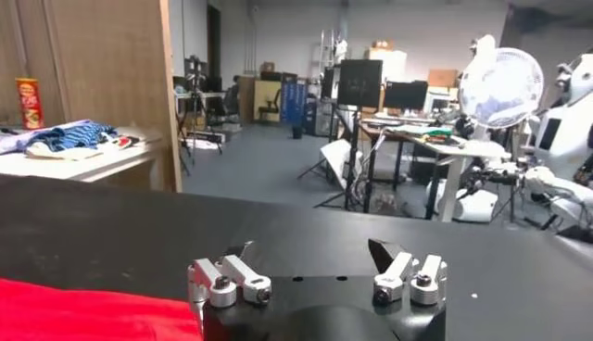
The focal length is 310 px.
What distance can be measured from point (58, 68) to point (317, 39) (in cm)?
671.3

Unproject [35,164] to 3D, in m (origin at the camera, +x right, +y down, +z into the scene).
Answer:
(-0.725, -0.030, 0.832)

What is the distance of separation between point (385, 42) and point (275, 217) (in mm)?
7308

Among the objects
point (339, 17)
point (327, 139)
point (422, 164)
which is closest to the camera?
point (422, 164)

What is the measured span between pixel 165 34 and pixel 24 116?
0.792 m

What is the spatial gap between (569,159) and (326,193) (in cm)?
198.2

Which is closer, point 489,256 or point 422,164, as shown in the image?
point 489,256

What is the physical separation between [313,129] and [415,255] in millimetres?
6205

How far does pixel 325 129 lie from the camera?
646.6cm

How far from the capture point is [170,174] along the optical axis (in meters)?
1.247

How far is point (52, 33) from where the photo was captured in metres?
1.326

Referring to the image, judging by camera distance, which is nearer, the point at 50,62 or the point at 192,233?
the point at 192,233

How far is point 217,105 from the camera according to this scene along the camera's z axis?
20.392 ft

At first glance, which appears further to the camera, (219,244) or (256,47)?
(256,47)

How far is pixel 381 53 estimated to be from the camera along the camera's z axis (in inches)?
259.44

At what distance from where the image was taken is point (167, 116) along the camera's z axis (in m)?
1.103

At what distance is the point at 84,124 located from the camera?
3.392 feet

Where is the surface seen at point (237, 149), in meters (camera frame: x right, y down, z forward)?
(-0.944, -0.400, 4.762)

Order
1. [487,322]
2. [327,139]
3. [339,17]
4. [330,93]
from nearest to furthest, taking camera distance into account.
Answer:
[487,322] < [330,93] < [327,139] < [339,17]

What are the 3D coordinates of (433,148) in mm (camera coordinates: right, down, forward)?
(658, -129, 1479)

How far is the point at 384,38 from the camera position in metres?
6.922

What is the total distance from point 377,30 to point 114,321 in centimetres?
773.8

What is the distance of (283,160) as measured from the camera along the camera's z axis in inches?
170.00
